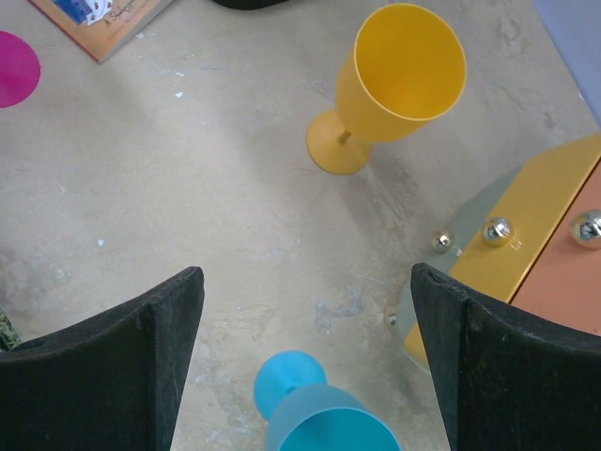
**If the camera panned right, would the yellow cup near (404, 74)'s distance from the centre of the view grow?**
No.

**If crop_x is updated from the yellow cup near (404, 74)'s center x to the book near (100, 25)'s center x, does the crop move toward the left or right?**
Left.

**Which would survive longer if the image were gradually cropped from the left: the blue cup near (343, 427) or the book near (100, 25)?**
The blue cup.

